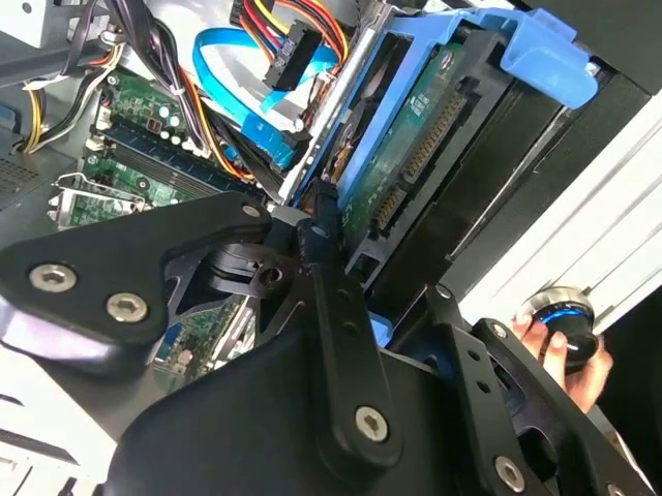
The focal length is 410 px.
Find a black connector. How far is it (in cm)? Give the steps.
Location: (283, 76)
Opposite edges: (276, 89), (310, 25)
Span in pixels = sqrt((310 - 276)**2 + (89 - 25)**2) = 72 px
Actual span ~ 2.4 cm
Depth = focal length * actual span / span in pixels = 410 * 2.4 / 72 = 13.7 cm
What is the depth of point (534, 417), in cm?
9.8
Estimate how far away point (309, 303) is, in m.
0.087
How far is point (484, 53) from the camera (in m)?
0.100
